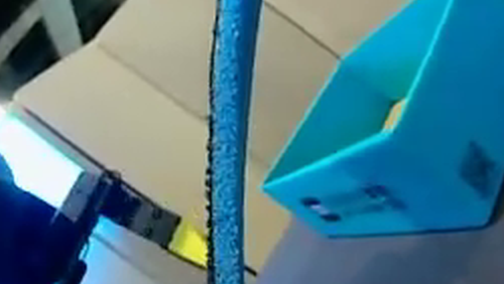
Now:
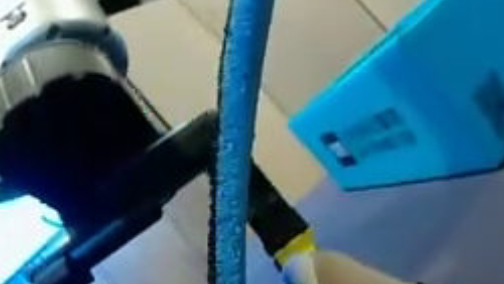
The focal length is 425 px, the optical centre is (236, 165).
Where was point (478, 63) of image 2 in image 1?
[457, 136]
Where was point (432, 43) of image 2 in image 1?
[417, 132]
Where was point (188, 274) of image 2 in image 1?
out of view
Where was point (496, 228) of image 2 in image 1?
out of view
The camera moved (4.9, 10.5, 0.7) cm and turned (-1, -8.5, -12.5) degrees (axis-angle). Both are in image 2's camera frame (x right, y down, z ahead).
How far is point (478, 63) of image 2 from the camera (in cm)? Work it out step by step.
Match in image 1: (457, 136)
Lens distortion: too large to triangulate
Depth ~ 31.5 cm
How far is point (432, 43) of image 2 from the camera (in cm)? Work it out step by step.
Match in image 1: (417, 132)
Lens distortion: too large to triangulate
Depth ~ 30.9 cm
